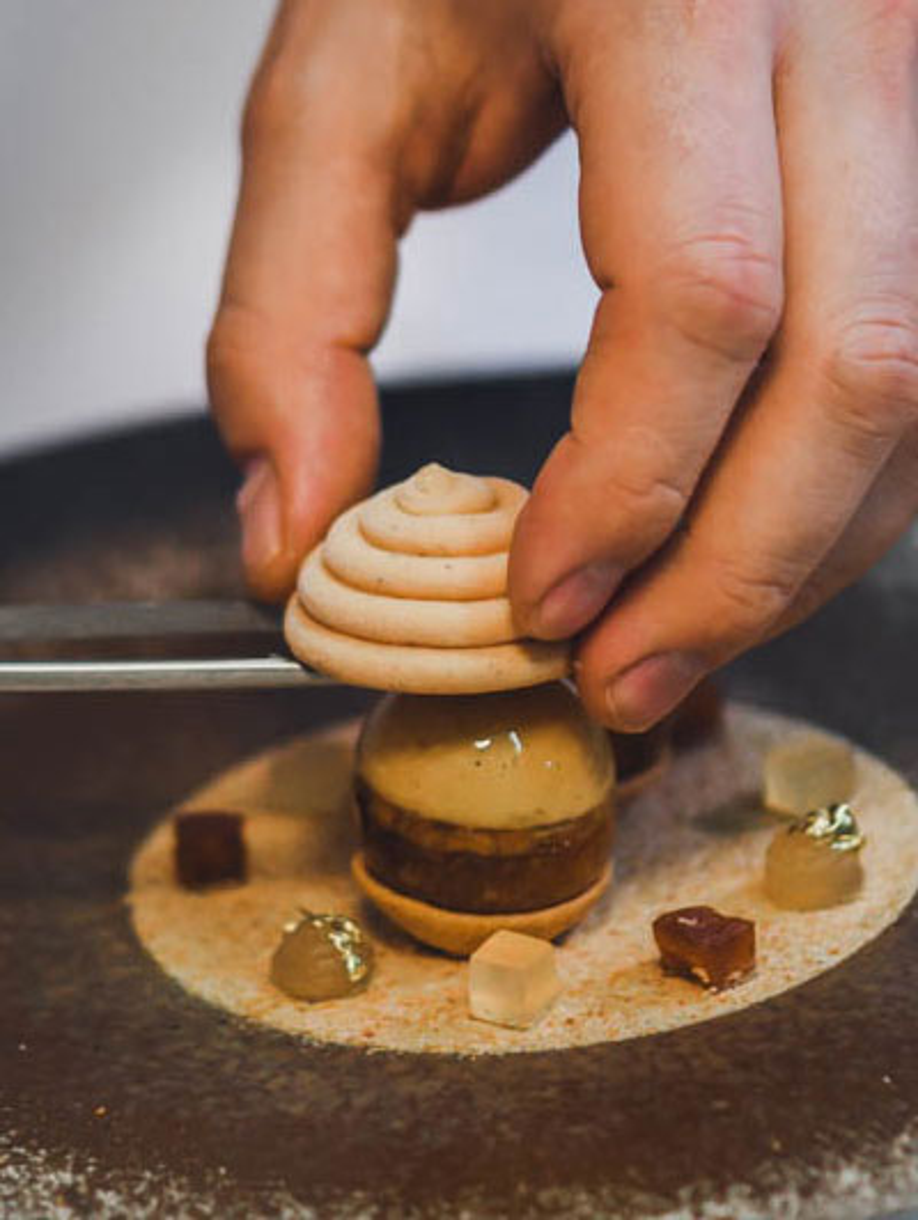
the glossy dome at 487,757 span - 3.0 cm
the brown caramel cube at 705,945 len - 1.2 cm
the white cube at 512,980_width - 1.1 cm
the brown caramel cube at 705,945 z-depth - 30.2 cm
